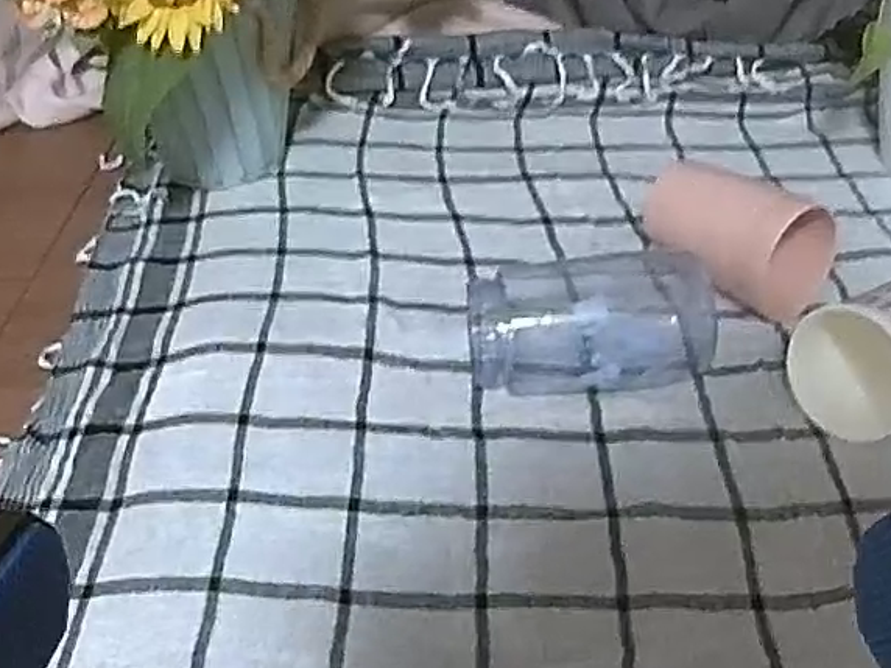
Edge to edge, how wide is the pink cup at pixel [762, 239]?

approx. 6.3 centimeters

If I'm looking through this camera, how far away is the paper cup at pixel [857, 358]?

approx. 44.7 centimeters

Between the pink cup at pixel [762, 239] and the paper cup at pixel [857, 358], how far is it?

approx. 9.5 centimeters

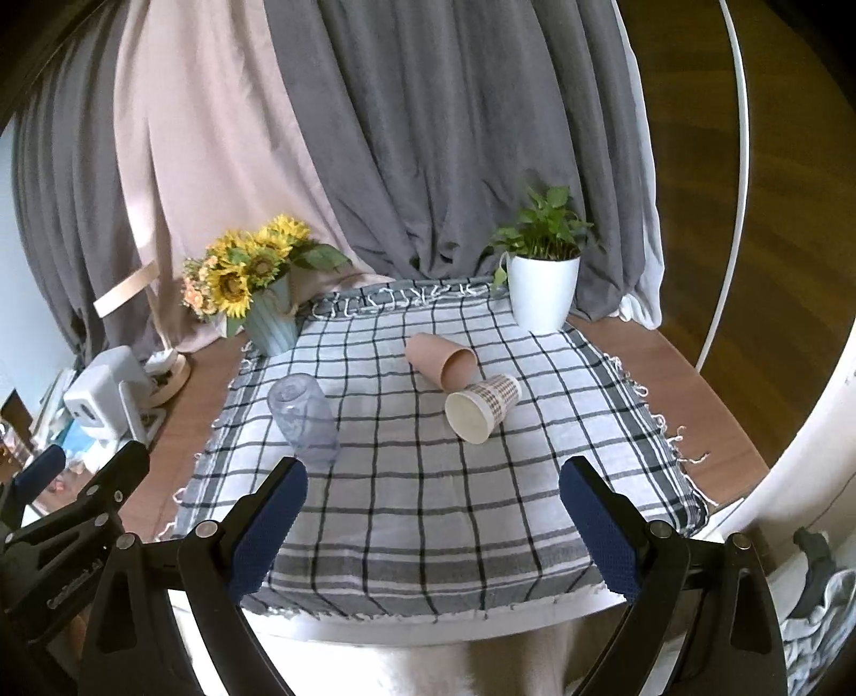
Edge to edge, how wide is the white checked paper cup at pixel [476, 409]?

approx. 6.3 centimeters

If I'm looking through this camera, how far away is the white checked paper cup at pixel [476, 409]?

approx. 39.6 centimeters

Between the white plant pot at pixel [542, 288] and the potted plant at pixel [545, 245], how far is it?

approx. 7.8 centimeters

